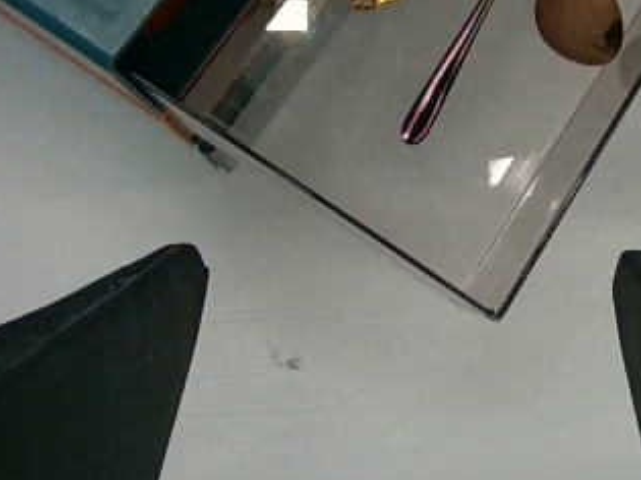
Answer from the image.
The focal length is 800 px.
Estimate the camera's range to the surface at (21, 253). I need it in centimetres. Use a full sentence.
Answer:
The surface at (21, 253) has a depth from the camera of 48.1 cm.
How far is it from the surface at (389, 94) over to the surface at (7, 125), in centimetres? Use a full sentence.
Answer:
From the surface at (389, 94) to the surface at (7, 125) it is 22.3 cm.
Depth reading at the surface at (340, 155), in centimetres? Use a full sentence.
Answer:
The camera sees the surface at (340, 155) at a depth of 47.8 cm.
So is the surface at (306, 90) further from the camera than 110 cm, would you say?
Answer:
No.
